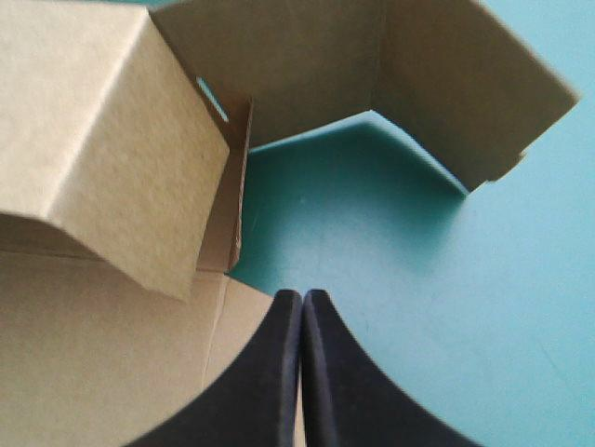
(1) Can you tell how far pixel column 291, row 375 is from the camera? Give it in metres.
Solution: roughly 0.082 metres
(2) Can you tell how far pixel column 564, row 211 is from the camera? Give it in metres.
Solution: roughly 0.330 metres
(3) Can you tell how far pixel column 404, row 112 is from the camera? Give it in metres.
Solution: roughly 0.321 metres
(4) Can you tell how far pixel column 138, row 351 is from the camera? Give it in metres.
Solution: roughly 0.330 metres
